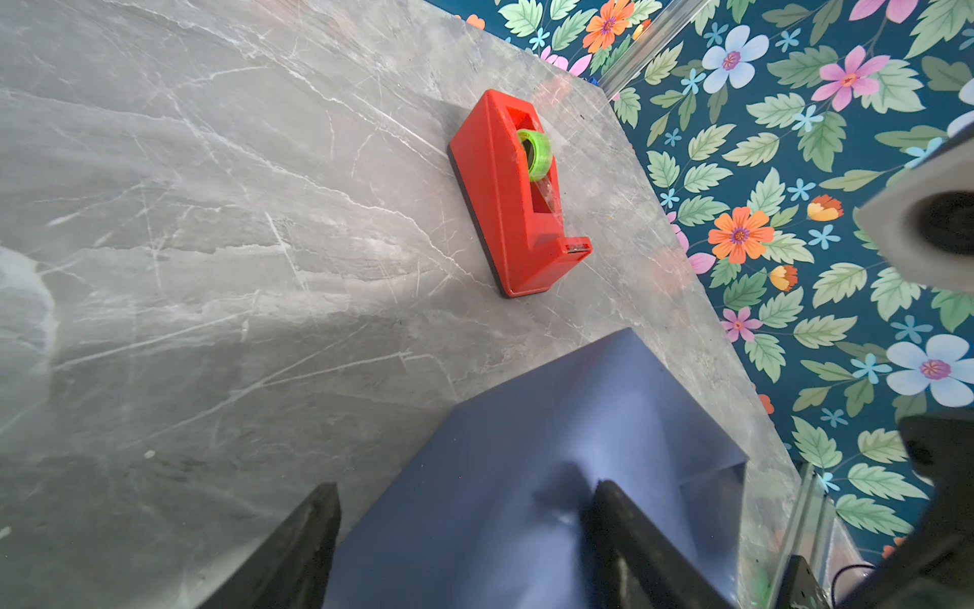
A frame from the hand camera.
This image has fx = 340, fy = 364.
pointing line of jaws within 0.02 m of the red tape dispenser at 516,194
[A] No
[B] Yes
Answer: [A]
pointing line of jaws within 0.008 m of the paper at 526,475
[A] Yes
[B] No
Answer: [B]
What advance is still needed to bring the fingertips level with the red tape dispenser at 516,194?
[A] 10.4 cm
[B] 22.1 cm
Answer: [B]
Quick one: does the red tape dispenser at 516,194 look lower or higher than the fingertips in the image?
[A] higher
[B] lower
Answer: [A]
